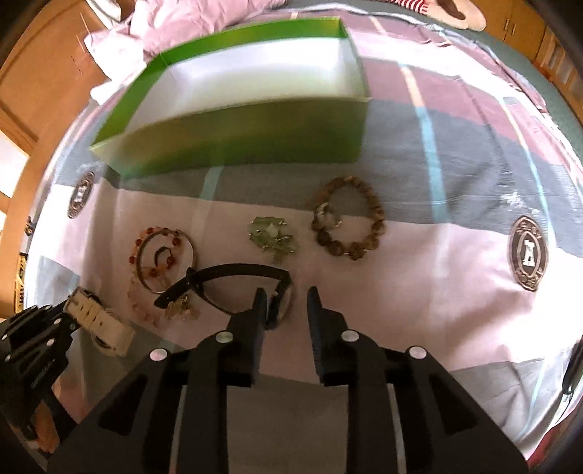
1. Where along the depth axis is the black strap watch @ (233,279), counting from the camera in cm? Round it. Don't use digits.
Seventeen centimetres
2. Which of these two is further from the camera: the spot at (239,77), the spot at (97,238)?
The spot at (239,77)
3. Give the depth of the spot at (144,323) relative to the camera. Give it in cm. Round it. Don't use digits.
Seventeen centimetres
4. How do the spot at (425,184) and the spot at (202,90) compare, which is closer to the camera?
The spot at (425,184)
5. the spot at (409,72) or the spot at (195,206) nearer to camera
The spot at (195,206)
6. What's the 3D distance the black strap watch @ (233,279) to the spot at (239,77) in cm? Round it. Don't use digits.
Twenty-seven centimetres
